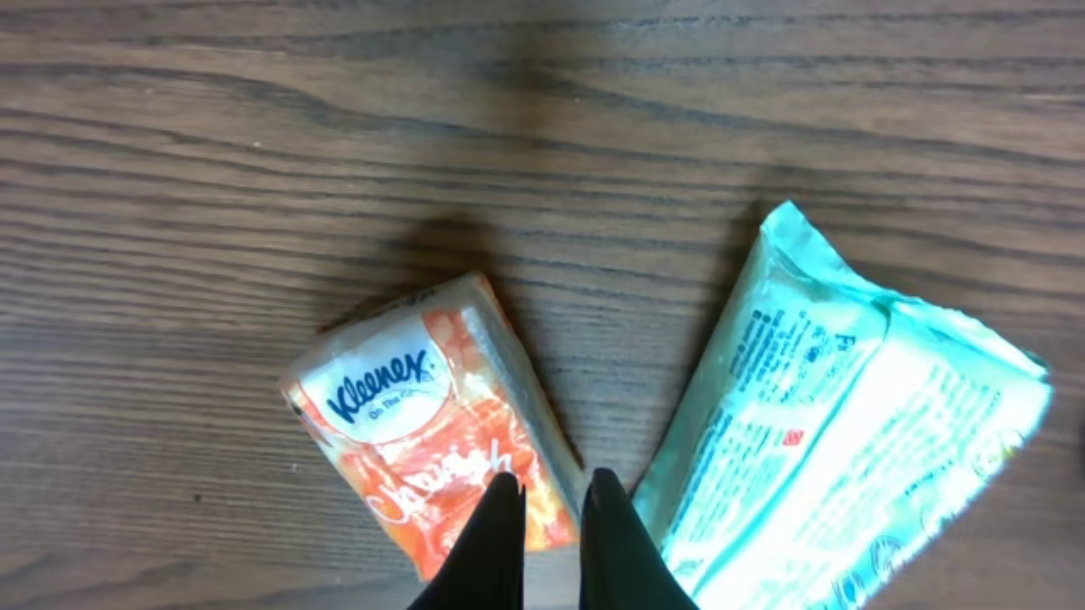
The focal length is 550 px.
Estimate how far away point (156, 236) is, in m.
0.142
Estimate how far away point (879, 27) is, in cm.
11.9
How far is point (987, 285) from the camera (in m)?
0.141
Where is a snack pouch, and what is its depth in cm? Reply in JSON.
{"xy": [865, 404], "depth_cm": 12.5}
